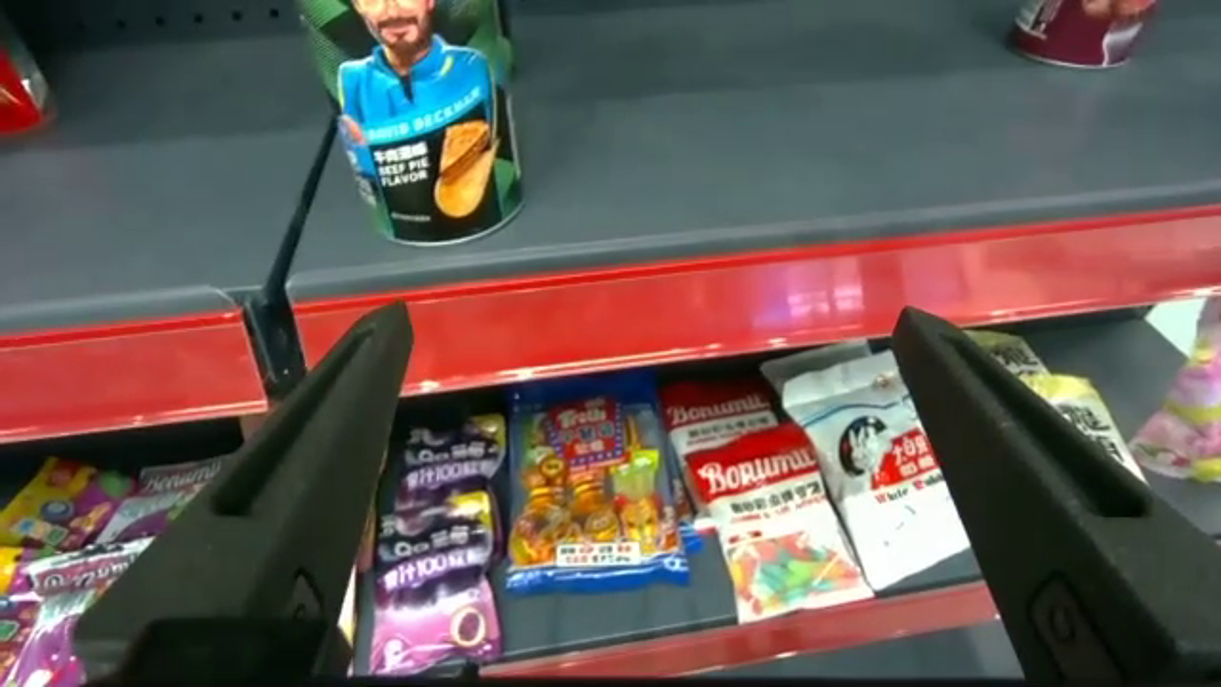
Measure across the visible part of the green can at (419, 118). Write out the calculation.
True size ≈ 6.1 cm
Endpoints: (336, 124), (509, 113)
Size in the image = √((509 − 336)² + (124 − 113)²) = 173 px
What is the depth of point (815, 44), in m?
0.39
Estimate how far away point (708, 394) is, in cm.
69.8
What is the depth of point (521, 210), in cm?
26.1
